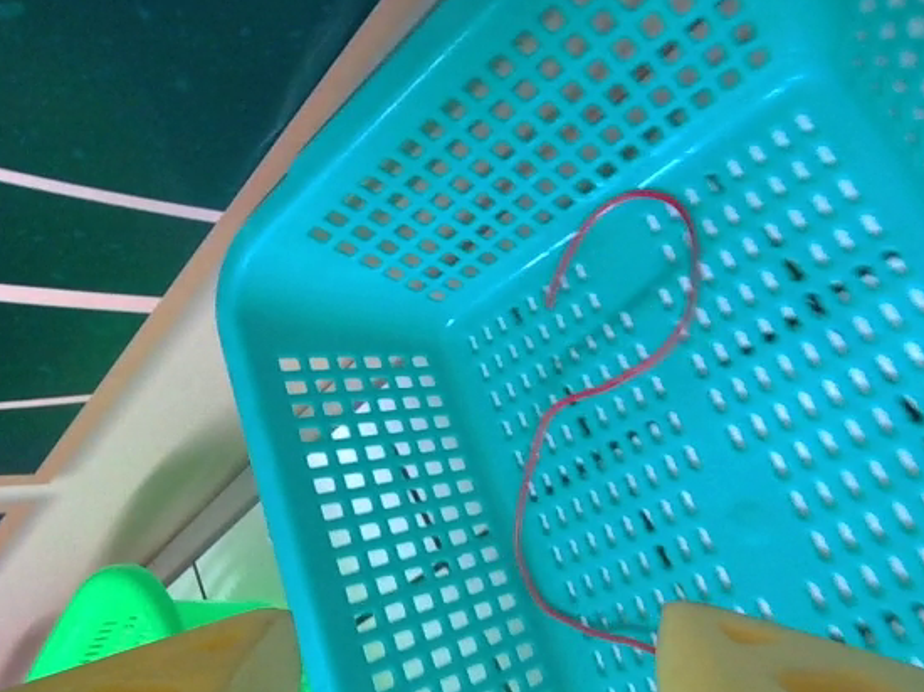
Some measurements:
**Moving the teal basket at (795, 472) which way, right or left, would make it more off-centre in the picture? Format: JSON**
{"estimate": "right"}

**Of the two upright gridlines in a rule-of-thirds overlay, which one, right or left, is closer to the teal basket at (795, 472)? Format: JSON**
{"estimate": "right"}

